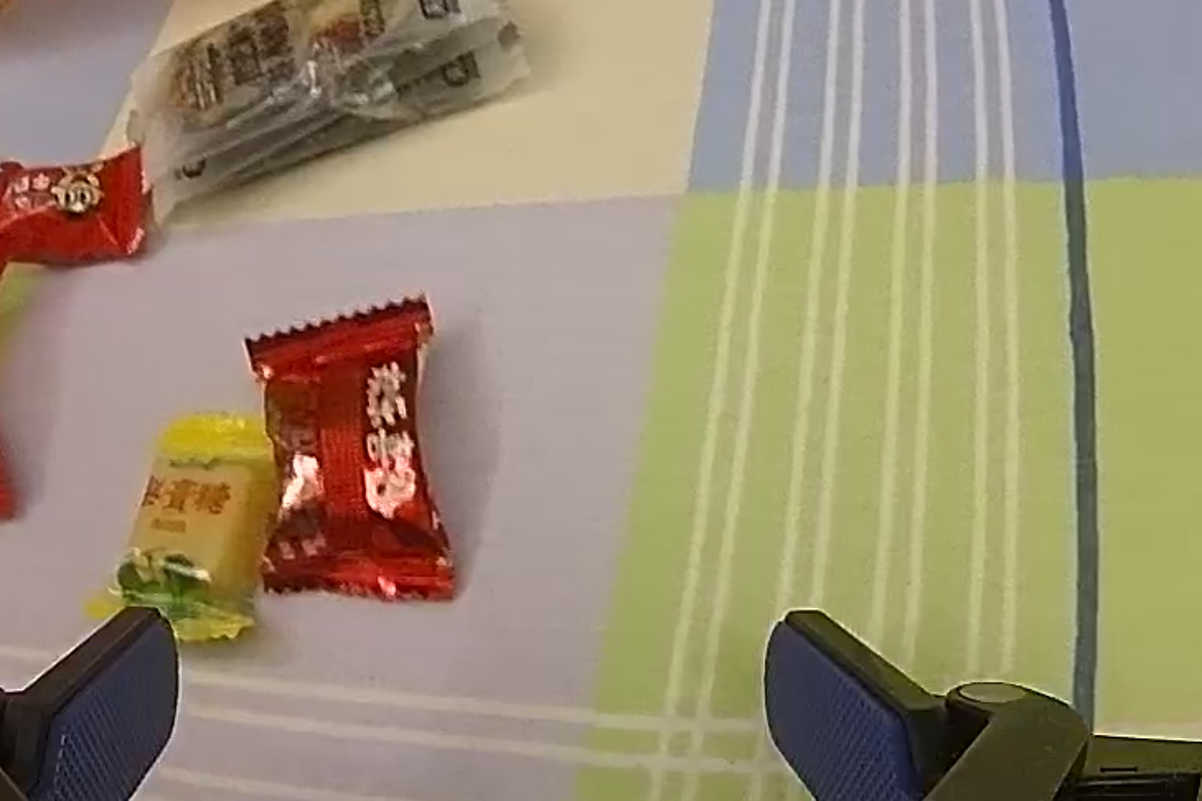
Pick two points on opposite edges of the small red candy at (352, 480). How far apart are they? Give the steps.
Actual span ≈ 4.9 cm
Edge pixels: (341, 318), (360, 591)
Span in pixels = √((360 − 341)² + (591 − 318)²) = 274 px
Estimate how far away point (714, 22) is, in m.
0.249
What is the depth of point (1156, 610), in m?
0.158
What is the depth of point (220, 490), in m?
0.213
